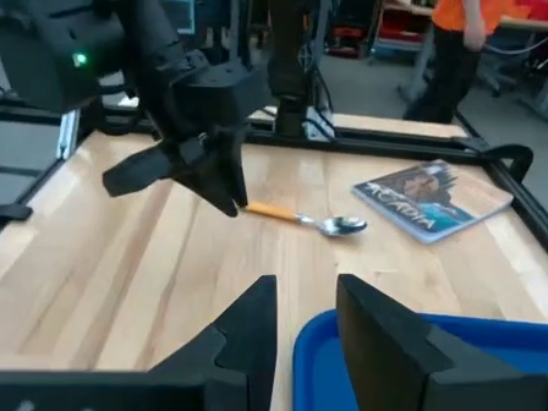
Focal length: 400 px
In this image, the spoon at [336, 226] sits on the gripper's right.
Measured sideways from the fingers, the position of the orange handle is two centimetres left.
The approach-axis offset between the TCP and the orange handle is forty-three centimetres.
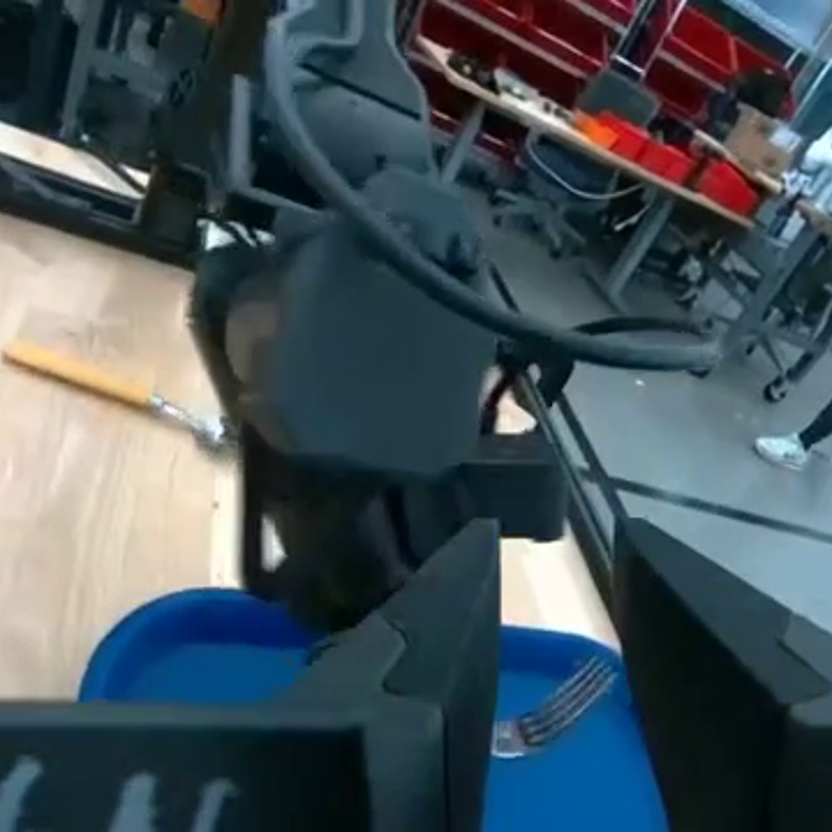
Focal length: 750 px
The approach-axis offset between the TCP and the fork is twenty-five centimetres.
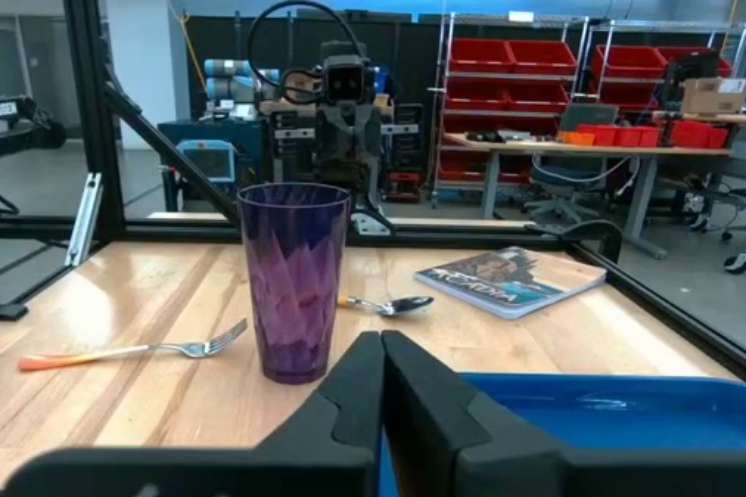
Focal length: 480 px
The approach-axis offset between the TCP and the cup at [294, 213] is twenty-four centimetres.
